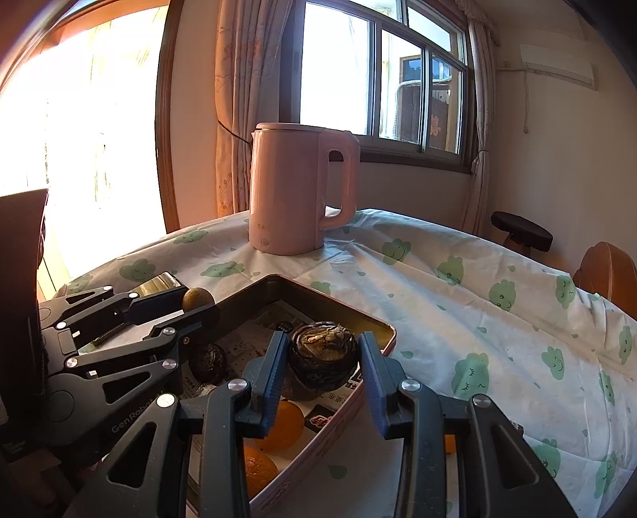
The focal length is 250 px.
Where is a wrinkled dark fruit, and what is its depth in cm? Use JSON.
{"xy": [323, 358], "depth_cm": 10.7}
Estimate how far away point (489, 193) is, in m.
1.89
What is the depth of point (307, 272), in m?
0.35
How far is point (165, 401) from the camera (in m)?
0.06
